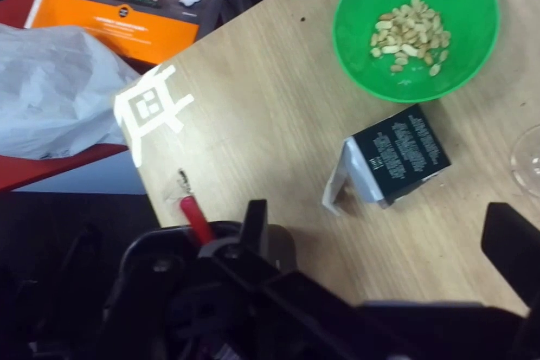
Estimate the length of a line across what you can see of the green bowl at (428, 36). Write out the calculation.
Actual size ~ 15.9 cm
Endpoints: (333, 36), (497, 36)
Size in pixels = 497 - 333 = 164 px
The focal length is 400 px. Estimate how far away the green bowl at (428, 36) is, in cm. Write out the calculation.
Depth = focal length * actual size / size in pixels = 400 * 15.9 / 164 = 38.8 cm
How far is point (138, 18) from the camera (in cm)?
67.6
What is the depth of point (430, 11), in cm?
44.1
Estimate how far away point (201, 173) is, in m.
0.486
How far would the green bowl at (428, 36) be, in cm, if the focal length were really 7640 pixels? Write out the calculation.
Depth = focal length * actual size / size in pixels = 7640 * 15.9 / 164 = 740.7 cm
